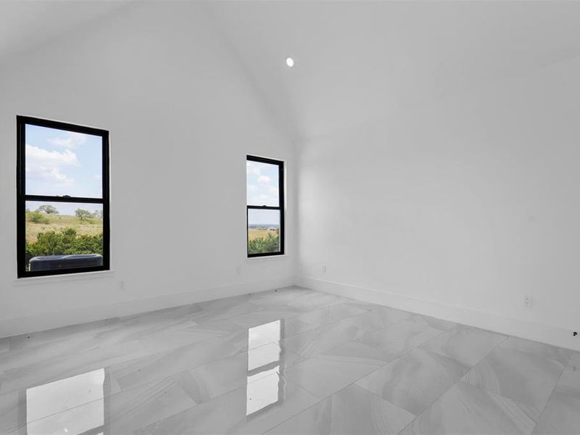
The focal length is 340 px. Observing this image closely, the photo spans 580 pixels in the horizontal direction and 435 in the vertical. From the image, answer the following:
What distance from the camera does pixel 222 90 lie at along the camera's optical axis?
4.88 m

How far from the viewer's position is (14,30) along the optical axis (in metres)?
2.89

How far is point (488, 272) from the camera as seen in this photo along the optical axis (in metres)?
3.65

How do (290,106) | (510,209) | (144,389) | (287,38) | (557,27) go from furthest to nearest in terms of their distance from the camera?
(290,106), (287,38), (510,209), (557,27), (144,389)

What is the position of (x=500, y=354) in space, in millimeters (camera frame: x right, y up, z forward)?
(1823, -1185, 2974)

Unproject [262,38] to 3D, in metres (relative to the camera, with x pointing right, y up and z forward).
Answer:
(-0.37, 2.33, 4.43)

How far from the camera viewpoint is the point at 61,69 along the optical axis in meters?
3.58

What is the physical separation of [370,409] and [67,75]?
4.24 meters

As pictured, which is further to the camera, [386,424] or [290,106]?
[290,106]

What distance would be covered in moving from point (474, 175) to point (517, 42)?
1.29 meters

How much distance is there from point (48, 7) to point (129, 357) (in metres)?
3.00

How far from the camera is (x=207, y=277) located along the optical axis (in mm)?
4798

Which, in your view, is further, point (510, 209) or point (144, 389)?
point (510, 209)

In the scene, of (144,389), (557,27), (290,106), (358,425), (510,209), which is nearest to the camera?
(358,425)

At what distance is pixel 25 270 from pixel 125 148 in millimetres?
1668

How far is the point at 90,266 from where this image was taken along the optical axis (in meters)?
3.88

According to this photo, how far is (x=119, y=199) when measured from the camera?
13.1 feet

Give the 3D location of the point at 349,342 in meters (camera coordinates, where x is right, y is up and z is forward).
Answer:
(0.56, -1.18, 3.22)

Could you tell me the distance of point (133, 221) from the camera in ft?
13.5

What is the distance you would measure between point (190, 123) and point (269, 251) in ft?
7.83

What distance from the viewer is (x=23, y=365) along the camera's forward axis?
265cm

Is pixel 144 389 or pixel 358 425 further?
pixel 144 389

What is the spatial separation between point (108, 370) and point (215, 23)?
167 inches
